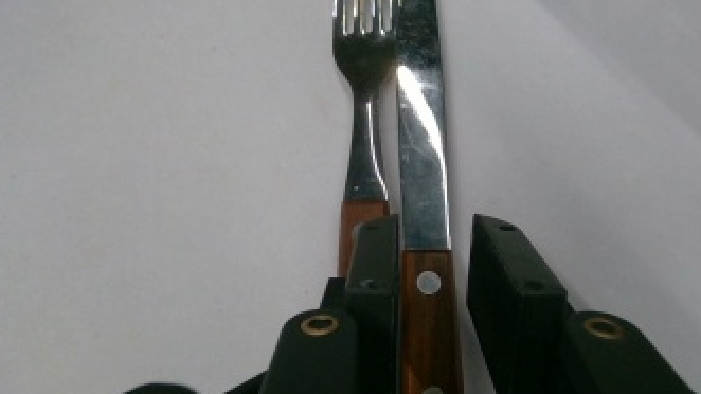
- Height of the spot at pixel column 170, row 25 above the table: 0.0 cm
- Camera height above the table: 12.1 cm
